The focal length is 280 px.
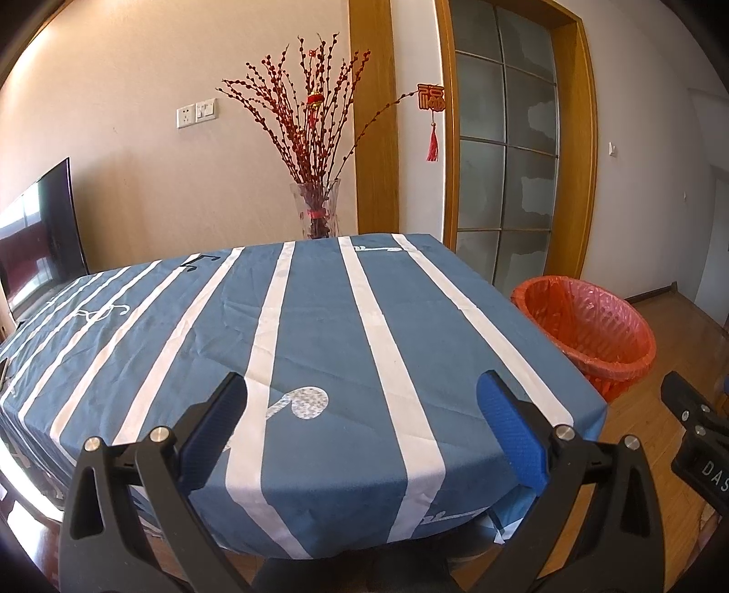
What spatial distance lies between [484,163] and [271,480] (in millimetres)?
1589

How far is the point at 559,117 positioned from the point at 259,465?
2.066 m

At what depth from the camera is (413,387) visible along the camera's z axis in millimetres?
244

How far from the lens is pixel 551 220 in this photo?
4.928ft

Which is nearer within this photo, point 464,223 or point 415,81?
point 415,81

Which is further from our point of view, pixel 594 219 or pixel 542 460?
pixel 594 219

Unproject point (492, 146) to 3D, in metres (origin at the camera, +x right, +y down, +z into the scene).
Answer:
(0.704, -0.825, 1.244)

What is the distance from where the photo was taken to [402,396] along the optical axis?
0.770 ft

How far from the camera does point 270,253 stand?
1.960 feet

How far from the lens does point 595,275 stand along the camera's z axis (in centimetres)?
142.2

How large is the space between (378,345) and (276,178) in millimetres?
868

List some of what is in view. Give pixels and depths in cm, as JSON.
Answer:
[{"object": "counter", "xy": [319, 329], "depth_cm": 33.3}]

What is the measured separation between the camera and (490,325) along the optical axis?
328 mm

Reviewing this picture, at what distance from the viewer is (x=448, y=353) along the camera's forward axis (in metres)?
0.284

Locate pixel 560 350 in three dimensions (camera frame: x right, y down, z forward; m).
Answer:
(0.235, 0.062, 0.270)

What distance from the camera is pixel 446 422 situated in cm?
20.6

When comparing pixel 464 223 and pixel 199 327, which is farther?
pixel 464 223

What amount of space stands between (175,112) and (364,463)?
4.030ft
